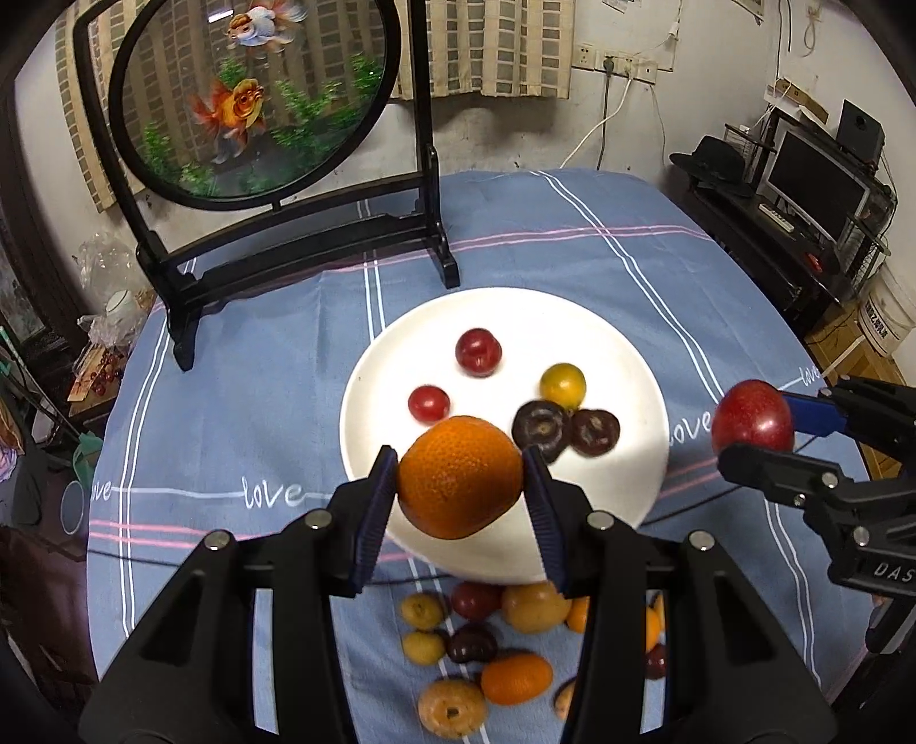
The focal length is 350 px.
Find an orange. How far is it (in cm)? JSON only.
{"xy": [461, 478], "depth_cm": 10.3}
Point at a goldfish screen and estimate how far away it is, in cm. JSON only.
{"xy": [252, 98], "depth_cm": 21.6}
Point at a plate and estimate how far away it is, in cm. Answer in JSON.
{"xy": [630, 367], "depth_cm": 28.3}
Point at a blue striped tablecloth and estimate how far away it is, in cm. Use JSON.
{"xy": [573, 258], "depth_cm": 39.8}
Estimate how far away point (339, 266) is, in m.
0.41
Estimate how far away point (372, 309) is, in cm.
37.1
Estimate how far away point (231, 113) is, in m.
0.22
